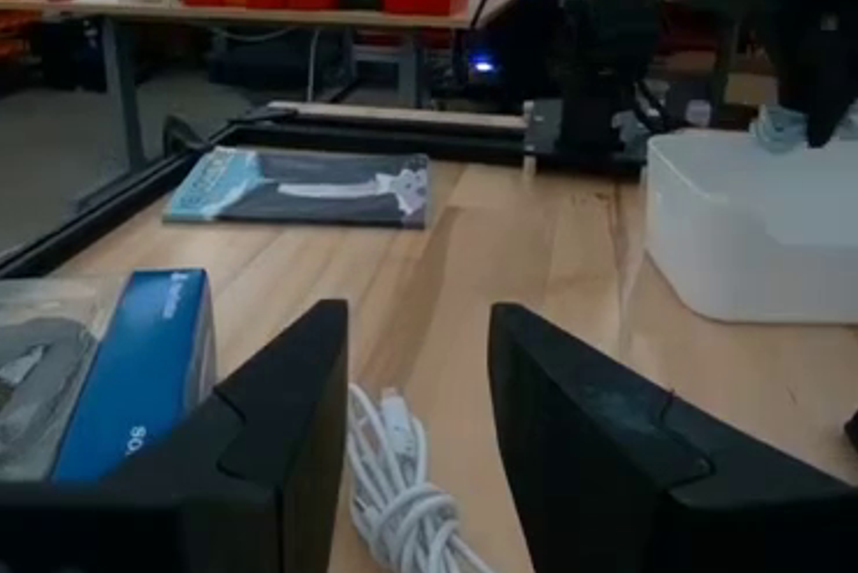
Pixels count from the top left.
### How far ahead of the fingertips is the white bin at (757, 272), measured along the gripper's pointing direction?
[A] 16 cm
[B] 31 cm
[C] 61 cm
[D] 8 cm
B

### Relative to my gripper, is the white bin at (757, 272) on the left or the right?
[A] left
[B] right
B

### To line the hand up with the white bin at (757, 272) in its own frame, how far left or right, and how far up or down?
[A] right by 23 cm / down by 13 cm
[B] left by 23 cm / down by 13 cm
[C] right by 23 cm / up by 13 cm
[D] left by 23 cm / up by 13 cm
A

